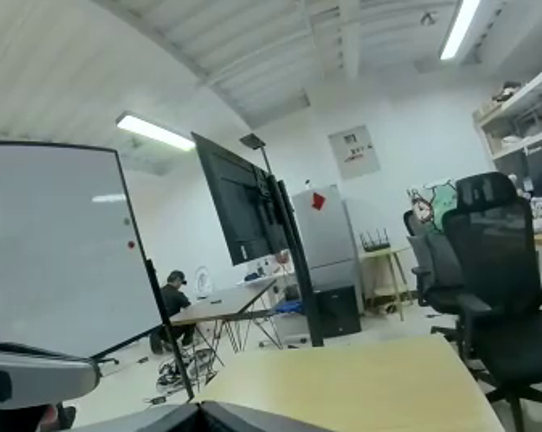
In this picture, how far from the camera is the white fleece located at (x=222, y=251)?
no white fleece in view

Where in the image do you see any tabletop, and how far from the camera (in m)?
(x=385, y=395), 0.37 meters

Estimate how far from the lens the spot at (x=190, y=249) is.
about 3.69 meters

